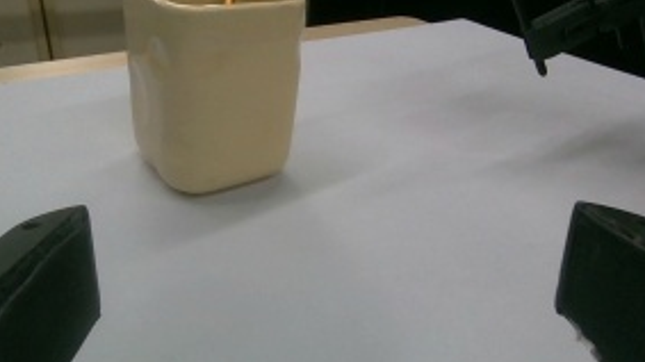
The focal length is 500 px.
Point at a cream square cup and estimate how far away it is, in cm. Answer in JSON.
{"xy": [213, 51], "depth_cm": 24.1}
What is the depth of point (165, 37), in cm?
23.6
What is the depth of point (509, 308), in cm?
23.9
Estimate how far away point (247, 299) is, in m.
0.229
